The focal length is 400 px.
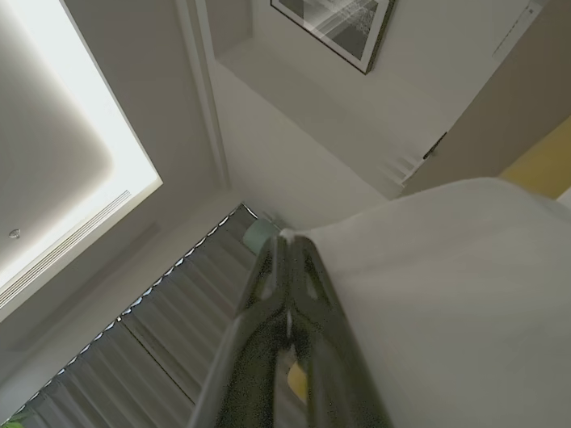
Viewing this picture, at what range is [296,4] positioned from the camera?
1.776m

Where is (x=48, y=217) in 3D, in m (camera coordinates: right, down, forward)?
(-1.559, 0.023, 2.565)

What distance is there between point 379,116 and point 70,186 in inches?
77.61

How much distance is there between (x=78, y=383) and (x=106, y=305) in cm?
65.9

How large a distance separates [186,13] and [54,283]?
6.971ft

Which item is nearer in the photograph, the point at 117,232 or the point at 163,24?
the point at 163,24

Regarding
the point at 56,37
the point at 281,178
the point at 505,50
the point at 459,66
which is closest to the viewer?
the point at 505,50

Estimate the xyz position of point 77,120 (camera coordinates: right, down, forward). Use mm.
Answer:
(-1172, -527, 2204)

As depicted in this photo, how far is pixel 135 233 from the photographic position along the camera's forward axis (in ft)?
10.689

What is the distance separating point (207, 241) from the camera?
373.5 cm

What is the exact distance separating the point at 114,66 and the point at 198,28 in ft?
1.557

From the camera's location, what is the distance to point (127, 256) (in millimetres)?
3415

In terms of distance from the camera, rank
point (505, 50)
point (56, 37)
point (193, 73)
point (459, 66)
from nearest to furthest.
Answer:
point (505, 50) < point (459, 66) < point (56, 37) < point (193, 73)

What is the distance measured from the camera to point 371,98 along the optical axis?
1.891 metres

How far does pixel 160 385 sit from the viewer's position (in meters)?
3.264

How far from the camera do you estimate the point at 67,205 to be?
2.630 metres

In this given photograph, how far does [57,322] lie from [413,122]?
10.460 feet

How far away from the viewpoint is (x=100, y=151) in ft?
8.263

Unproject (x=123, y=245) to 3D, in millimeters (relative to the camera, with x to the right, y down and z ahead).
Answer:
(-1338, 262, 3244)

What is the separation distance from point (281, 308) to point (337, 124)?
202.1 cm

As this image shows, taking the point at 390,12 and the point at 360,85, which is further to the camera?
the point at 360,85

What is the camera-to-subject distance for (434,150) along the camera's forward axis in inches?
57.10

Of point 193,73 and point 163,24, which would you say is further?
point 193,73
